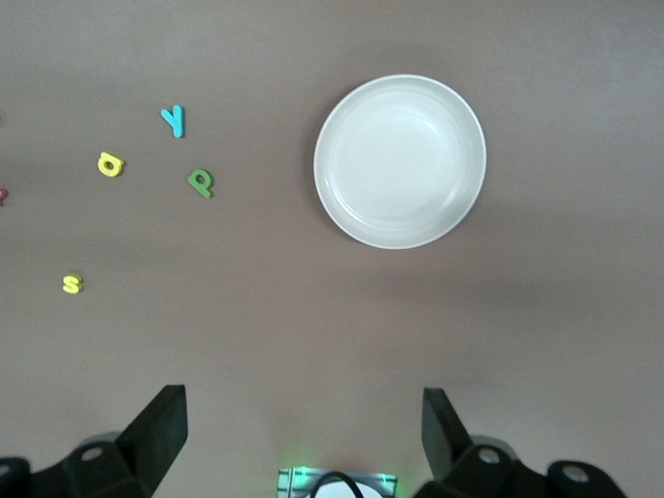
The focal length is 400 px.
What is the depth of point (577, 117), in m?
0.47
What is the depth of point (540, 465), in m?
0.65
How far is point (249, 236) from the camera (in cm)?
51.2
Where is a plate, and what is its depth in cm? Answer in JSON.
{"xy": [399, 158], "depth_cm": 47.6}
